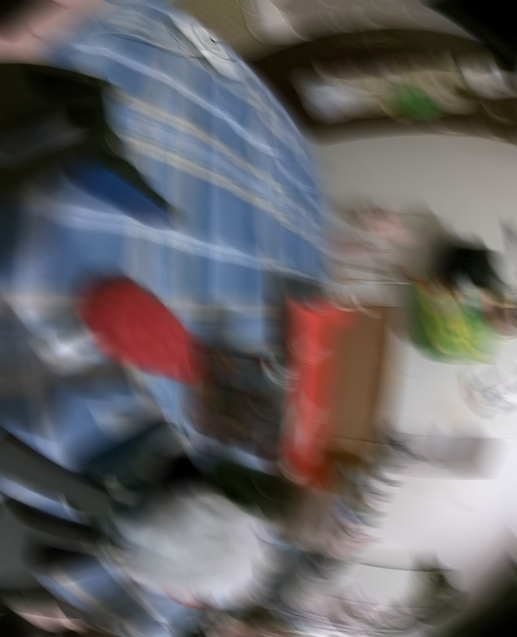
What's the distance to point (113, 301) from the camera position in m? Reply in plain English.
Point (113, 301) is at a depth of 0.104 m.

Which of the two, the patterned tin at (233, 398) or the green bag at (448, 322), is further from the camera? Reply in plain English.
Ranking the patterned tin at (233, 398) and the green bag at (448, 322) by depth, the farther comes out as the green bag.

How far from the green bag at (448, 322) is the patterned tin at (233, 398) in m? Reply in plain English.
The estimated distance from the green bag at (448, 322) to the patterned tin at (233, 398) is 1.089 m.

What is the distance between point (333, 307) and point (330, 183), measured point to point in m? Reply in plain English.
The segment joining point (333, 307) and point (330, 183) has a length of 1.224 m.

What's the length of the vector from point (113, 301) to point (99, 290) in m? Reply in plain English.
A straight line from point (113, 301) to point (99, 290) would be 0.011 m long.

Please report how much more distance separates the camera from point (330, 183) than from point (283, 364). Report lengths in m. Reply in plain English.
Point (330, 183) sits deeper in the scene than point (283, 364), by 1.074 m.

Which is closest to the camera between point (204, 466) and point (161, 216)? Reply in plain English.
Weighing point (204, 466) against point (161, 216) for camera distance, the nearer is point (161, 216).

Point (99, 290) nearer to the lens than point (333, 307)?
yes

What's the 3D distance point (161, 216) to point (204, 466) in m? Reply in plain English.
distance from point (161, 216) to point (204, 466) is roughly 0.201 m

